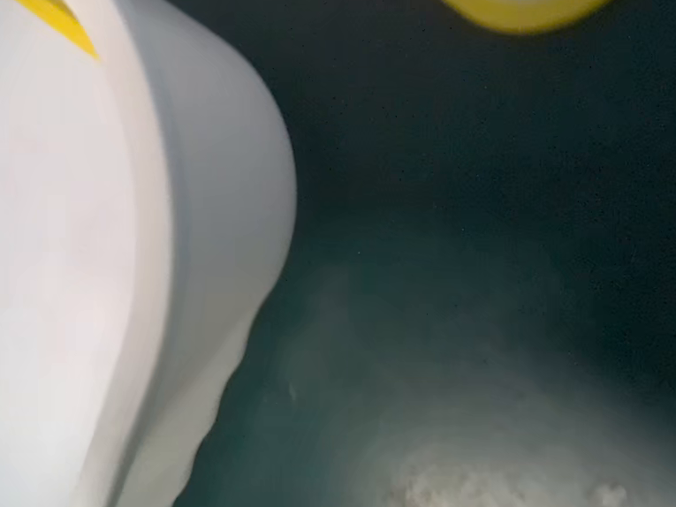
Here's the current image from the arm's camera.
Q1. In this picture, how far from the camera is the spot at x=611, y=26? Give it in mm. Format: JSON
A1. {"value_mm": 126}

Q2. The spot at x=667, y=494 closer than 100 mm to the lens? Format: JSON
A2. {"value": false}

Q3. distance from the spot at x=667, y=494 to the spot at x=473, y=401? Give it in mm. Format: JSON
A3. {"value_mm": 37}

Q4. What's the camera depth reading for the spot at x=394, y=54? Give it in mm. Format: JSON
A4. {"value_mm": 142}

